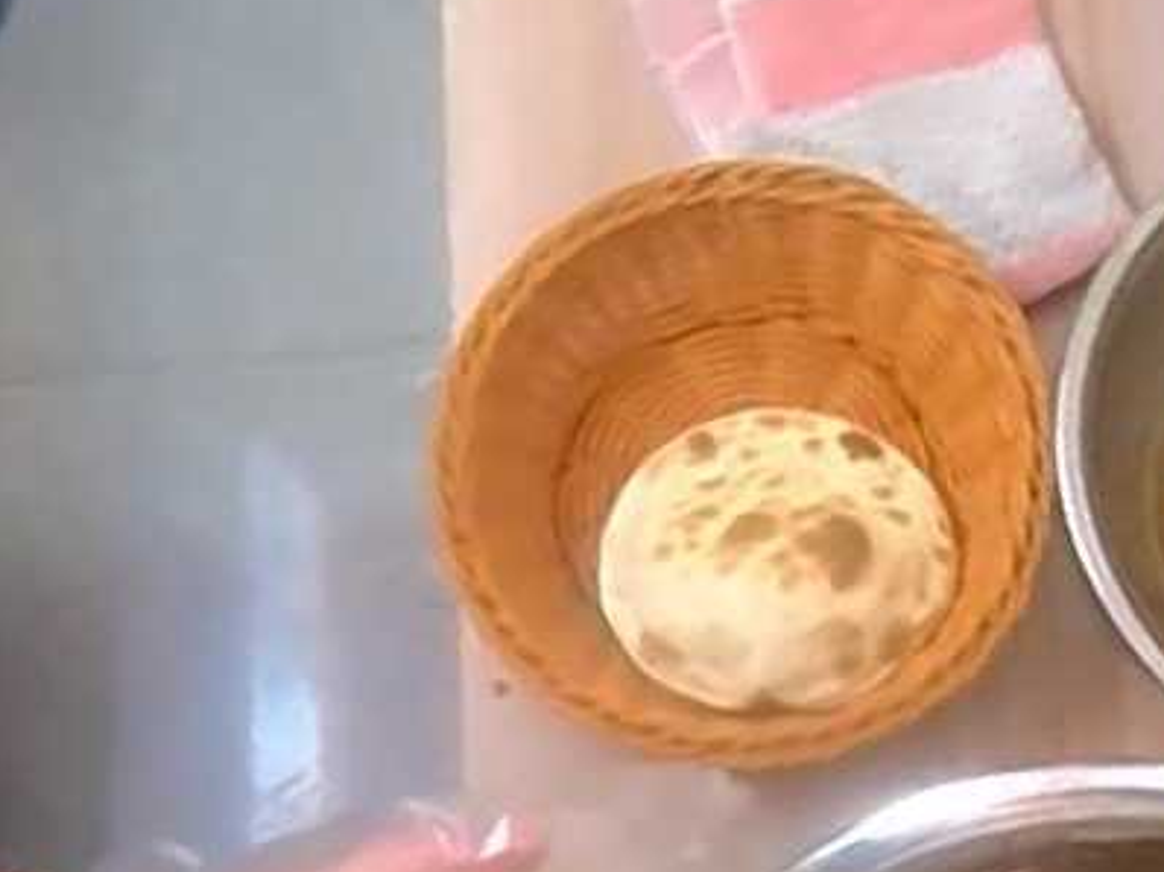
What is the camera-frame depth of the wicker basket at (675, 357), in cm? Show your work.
Edges: (430, 466), (1051, 466)
Actual size across the line of sight ≈ 21.0 cm
Size in the image = 1051 − 430 = 621 px
Focal length ≈ 1930 px
Distance from the camera = focal length × actual size / size in the image = 1930 × 21.0 / 621 = 65.3 cm
